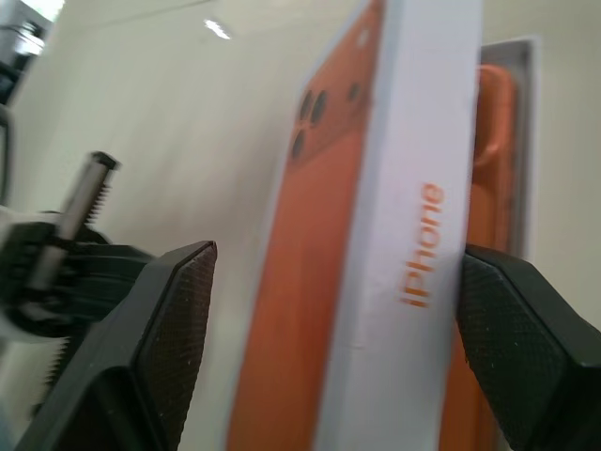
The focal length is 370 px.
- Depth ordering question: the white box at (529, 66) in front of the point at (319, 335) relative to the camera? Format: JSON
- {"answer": false}
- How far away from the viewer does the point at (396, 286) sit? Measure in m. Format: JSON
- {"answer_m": 0.081}
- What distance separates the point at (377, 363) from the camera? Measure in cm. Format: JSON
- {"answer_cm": 7.7}
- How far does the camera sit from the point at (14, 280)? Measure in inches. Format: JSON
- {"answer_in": 5.9}
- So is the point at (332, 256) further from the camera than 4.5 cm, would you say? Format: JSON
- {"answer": true}
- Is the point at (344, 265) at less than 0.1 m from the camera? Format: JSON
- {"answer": true}
